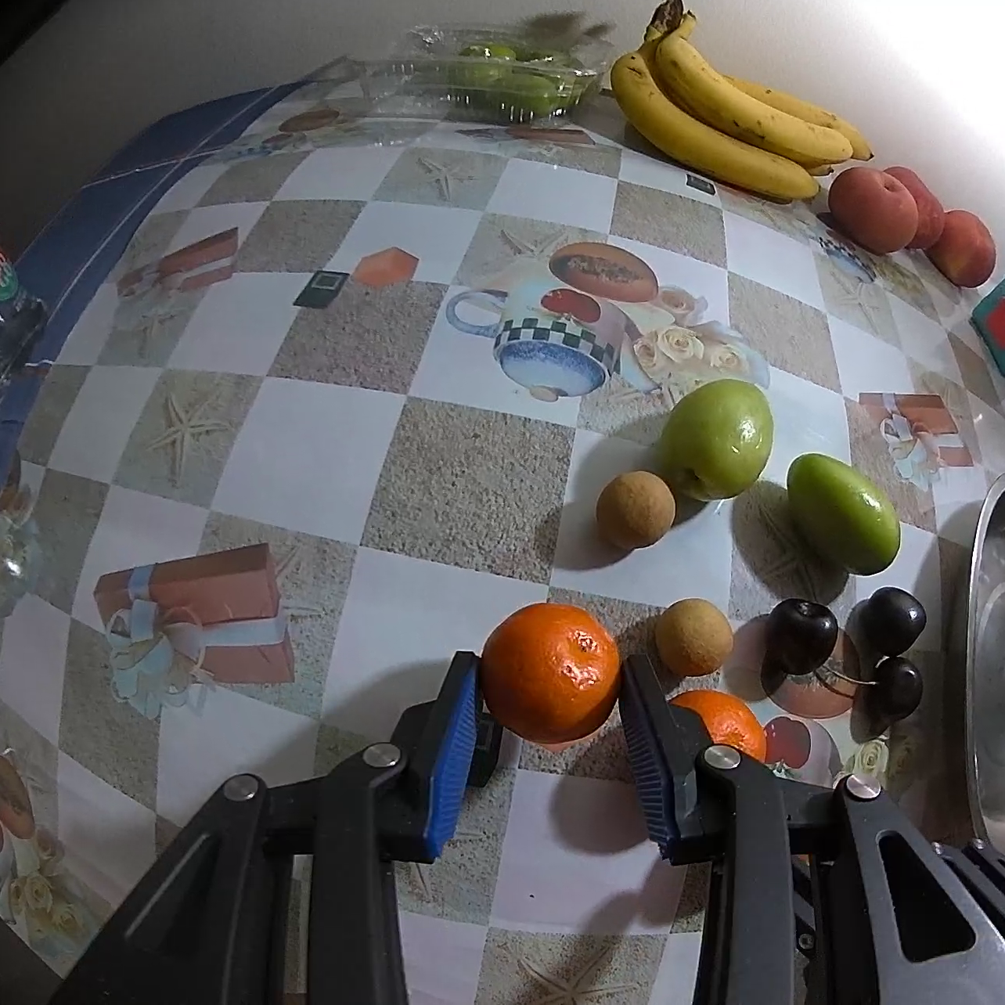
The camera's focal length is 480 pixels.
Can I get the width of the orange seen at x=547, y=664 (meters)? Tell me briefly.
Edge to edge, the orange seen at x=547, y=664 spans 0.034m.
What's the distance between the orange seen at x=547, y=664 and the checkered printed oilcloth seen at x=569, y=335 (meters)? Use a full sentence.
A string stretched from the orange seen at x=547, y=664 to the checkered printed oilcloth seen at x=569, y=335 would measure 0.142m.
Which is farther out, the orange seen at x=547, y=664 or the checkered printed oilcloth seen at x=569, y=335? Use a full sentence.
Between the orange seen at x=547, y=664 and the checkered printed oilcloth seen at x=569, y=335, the more distant from the lens is the checkered printed oilcloth.
